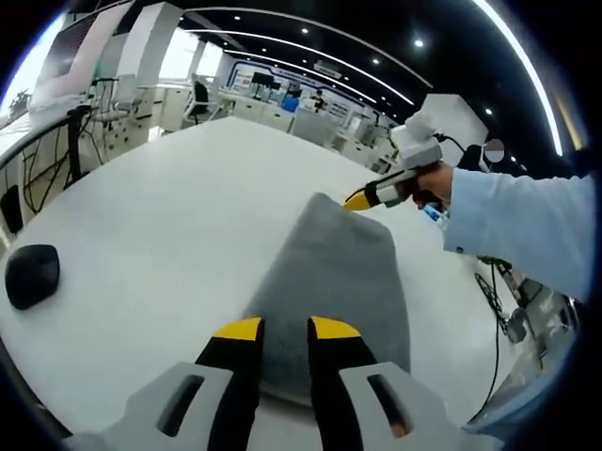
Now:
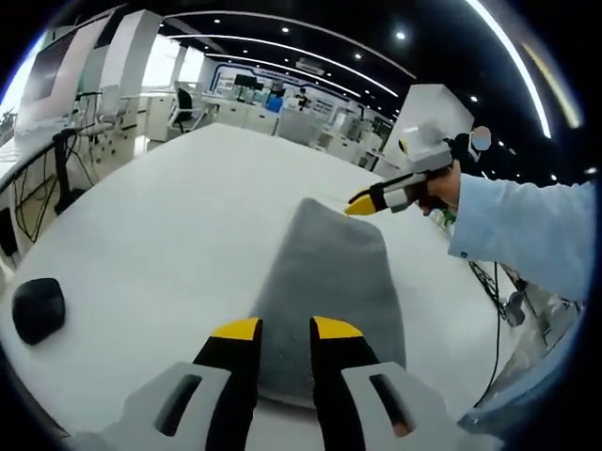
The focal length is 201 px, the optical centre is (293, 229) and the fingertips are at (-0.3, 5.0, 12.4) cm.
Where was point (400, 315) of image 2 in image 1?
[405, 313]
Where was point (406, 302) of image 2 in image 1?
[412, 301]
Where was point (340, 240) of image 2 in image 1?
[350, 237]
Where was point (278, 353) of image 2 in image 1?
[278, 343]
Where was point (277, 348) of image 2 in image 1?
[277, 338]
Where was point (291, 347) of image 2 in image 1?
[291, 336]
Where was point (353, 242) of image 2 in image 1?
[362, 240]
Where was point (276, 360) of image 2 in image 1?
[276, 351]
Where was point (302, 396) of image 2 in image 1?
[303, 393]
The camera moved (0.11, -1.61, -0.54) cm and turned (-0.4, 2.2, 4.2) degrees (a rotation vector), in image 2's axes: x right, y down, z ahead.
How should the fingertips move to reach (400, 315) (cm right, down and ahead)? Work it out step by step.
In image 1: (405, 313)
Lens distortion: too large to triangulate
Depth by eye ≈ 25.2 cm
Right of the camera ≈ 16.1 cm
Down from the camera ≈ 13.0 cm
From the fingertips = (right, down, depth) - fingertips = (16.1, 13.0, 25.2) - (-0.3, 5.0, 12.4) = (16.4, 8.0, 12.8) cm
Between the fingers? no
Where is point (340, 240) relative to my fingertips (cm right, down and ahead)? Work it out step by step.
In image 1: (350, 237)
Lens distortion: small
Without the rotation = (350, 237) rotated by (0.4, -2.2, -4.2) degrees = (342, 232)
Disparity in y = 232 - 240 = -8 px, too small to triangulate
Depth by eye ≈ 35.6 cm
Right of the camera ≈ 8.5 cm
Down from the camera ≈ 1.9 cm
From the fingertips = (right, down, depth) - fingertips = (8.5, 1.9, 35.6) - (-0.3, 5.0, 12.4) = (8.8, -3.1, 23.2) cm
Between the fingers? no
